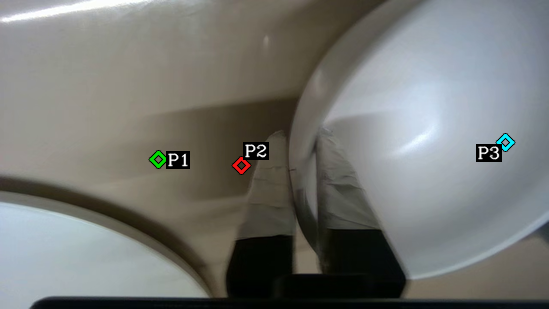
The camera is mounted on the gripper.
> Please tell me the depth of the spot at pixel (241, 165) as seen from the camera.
around 16.0 cm
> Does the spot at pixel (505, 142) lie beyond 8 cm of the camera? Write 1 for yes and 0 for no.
1
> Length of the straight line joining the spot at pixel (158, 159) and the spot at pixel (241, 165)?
around 4.6 cm
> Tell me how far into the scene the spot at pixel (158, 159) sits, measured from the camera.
around 15.2 cm
